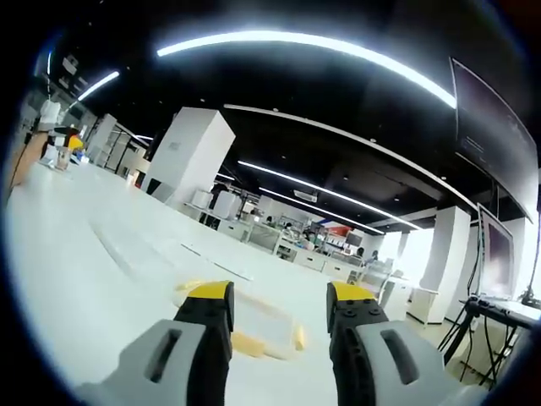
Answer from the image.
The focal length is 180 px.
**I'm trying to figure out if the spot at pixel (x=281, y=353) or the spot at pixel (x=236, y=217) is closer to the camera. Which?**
the spot at pixel (x=281, y=353)

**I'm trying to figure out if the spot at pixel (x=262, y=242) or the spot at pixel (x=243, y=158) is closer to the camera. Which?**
the spot at pixel (x=262, y=242)

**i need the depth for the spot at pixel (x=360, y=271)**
2.31m

